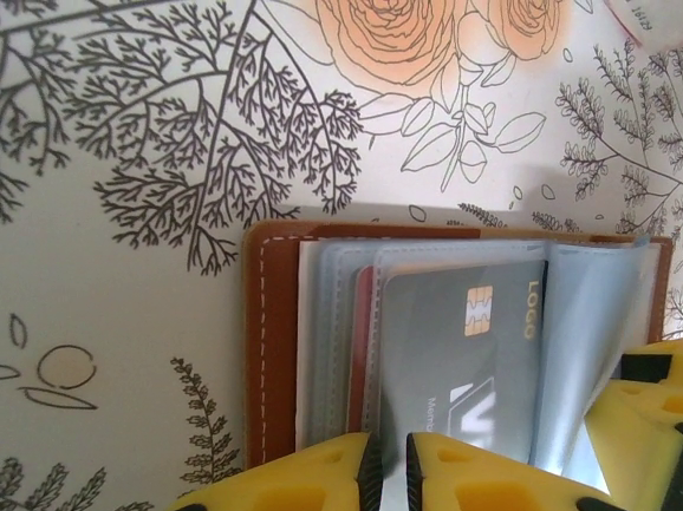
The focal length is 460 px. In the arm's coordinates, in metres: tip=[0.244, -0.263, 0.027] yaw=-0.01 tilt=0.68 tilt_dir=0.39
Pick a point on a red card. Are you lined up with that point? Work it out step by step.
Red card: at (360, 342)
Going straight down, the gripper lands at: (385, 448)
Error right in the image ≈ -0.004 m
Error up in the image ≈ 0.024 m
Image right, in the arm's axes = (cos(yaw), sin(yaw)) = (cos(-0.01), sin(-0.01)) = (1.000, -0.010)
Image up, in the arm's axes = (-sin(yaw), cos(yaw)) = (0.010, 1.000)
Move = error right × image right + error up × image up = -0.004 × (1.000, -0.010) + 0.024 × (0.010, 1.000) = (-0.004, 0.024) m
Target = tip + move = (0.244, -0.263) + (-0.004, 0.024) = (0.240, -0.239) m
Distance to move = √((-0.004)² + 0.024²) = 0.024 m
Lined up (within 0.02 m)? 0.024 ≥ 0.02, so no
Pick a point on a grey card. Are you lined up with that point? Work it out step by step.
Grey card: at (455, 355)
Going straight down, the gripper lands at: (385, 448)
Error right in the image ≈ 0.019 m
Error up in the image ≈ 0.016 m
Image right, in the arm's axes = (cos(yaw), sin(yaw)) = (cos(-0.01), sin(-0.01)) = (1.000, -0.010)
Image up, in the arm's axes = (-sin(yaw), cos(yaw)) = (0.010, 1.000)
Move = error right × image right + error up × image up = 0.019 × (1.000, -0.010) + 0.016 × (0.010, 1.000) = (0.019, 0.016) m
Target = tip + move = (0.244, -0.263) + (0.019, 0.016) = (0.263, -0.247) m
Distance to move = √(0.019² + 0.016²) = 0.025 m
Lined up (within 0.02 m)? 0.025 ≥ 0.02, so no
